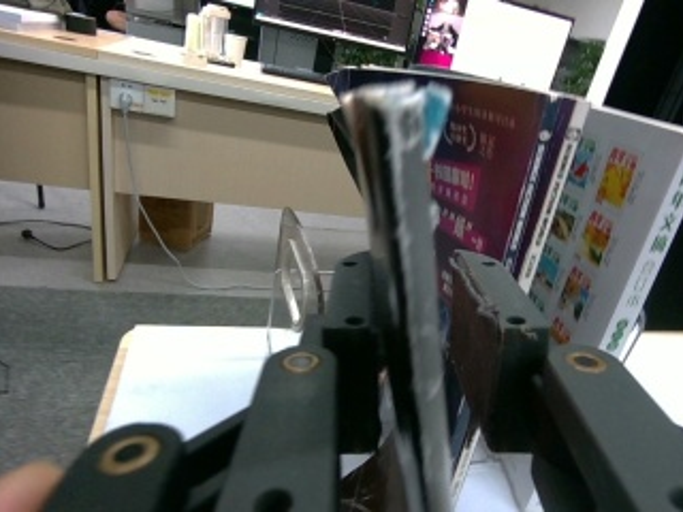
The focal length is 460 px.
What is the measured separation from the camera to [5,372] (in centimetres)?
120.0

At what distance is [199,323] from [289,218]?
126.3cm

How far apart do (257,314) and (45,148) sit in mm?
790

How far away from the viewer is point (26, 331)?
4.393 ft

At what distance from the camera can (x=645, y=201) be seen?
0.713ft

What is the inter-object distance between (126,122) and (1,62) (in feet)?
1.01

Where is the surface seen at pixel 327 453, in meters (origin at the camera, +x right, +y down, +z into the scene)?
(-0.002, 0.023, 0.054)

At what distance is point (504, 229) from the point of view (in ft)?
0.66

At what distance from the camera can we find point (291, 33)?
1816 millimetres

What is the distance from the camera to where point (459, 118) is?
23.1cm

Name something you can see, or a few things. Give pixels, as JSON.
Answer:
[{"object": "magazine", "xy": [413, 321]}]

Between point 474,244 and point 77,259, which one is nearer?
point 474,244

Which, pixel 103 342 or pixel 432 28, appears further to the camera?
pixel 432 28

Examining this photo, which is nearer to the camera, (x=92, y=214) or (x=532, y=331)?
(x=532, y=331)

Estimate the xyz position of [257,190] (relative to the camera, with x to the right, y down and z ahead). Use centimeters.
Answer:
(-27.9, -21.8, 158.0)

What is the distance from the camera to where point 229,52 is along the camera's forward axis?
5.322ft

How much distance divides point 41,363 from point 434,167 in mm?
1314

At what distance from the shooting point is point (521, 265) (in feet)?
0.68
